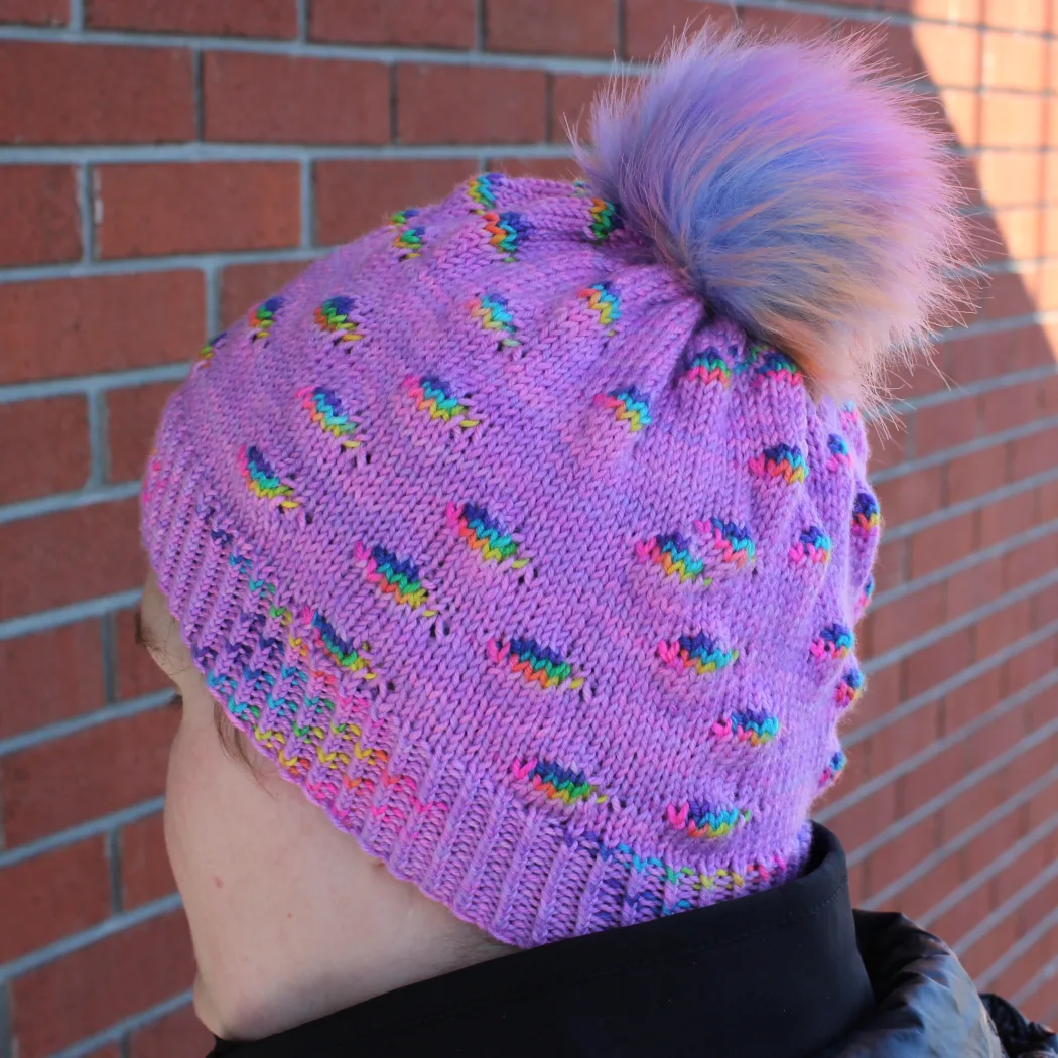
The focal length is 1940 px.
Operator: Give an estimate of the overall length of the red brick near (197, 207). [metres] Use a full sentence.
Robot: In real life, the red brick near (197, 207) is about 0.2 m long.
